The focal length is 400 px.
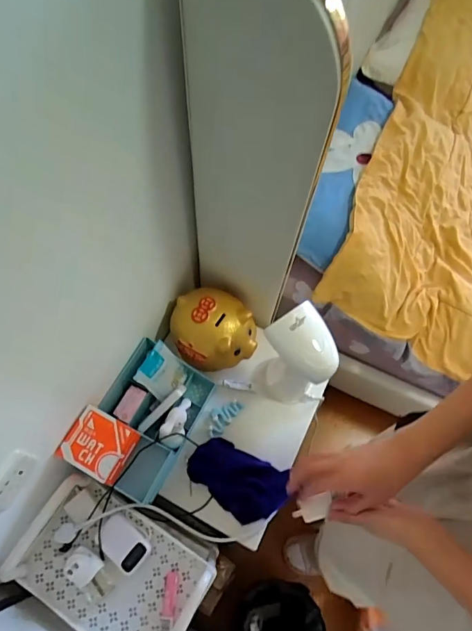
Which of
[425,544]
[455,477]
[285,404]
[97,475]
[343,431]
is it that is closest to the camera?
[425,544]

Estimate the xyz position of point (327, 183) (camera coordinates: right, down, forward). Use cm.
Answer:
(21.6, -31.0, 94.7)

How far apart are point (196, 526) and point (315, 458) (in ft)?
1.44

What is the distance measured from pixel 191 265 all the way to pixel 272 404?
37.5 centimetres

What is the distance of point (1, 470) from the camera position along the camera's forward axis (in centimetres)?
69.3

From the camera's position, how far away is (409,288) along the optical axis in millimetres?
1006

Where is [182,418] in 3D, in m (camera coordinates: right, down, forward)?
(-0.111, 0.214, 0.830)

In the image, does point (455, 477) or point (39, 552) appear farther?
point (39, 552)

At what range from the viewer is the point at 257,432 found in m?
1.01

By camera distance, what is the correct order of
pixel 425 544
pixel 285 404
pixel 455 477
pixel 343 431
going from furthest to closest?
pixel 343 431
pixel 285 404
pixel 455 477
pixel 425 544

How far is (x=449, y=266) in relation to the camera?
1.05 metres

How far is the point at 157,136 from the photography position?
1.950ft

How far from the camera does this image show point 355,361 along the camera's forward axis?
3.786ft

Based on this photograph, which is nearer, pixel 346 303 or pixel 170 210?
pixel 170 210

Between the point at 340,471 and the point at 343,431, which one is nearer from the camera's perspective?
the point at 340,471

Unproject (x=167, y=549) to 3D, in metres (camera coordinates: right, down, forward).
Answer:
(-0.129, 0.441, 0.746)

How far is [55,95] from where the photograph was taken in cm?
55.2

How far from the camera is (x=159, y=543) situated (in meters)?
0.75

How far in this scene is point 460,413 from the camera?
449 mm

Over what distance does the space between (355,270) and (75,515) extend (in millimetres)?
781

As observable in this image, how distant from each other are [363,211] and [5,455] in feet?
3.00

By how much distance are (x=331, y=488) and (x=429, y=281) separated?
0.75m

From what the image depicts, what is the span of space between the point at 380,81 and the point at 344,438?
1.15 metres
